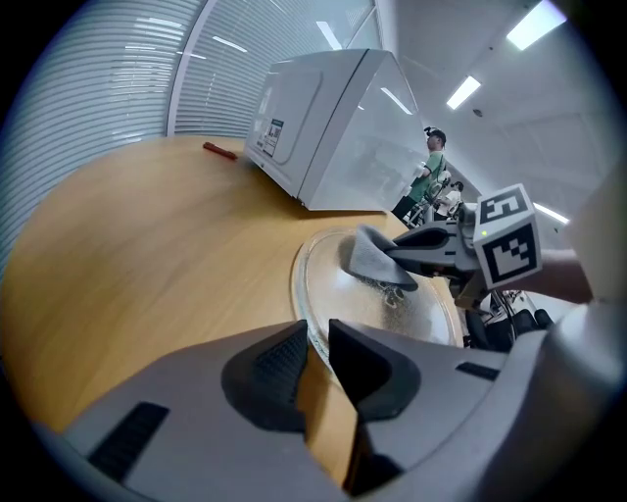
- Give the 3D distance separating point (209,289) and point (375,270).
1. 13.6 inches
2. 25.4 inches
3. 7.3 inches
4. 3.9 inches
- 3
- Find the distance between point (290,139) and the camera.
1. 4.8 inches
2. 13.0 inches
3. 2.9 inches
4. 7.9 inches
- 4
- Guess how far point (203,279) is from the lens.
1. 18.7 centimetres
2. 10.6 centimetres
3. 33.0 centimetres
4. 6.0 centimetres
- 2
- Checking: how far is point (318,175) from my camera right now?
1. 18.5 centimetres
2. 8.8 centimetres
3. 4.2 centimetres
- 1
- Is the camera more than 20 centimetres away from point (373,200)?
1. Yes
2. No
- 1
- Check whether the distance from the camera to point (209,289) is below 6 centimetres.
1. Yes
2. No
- 2
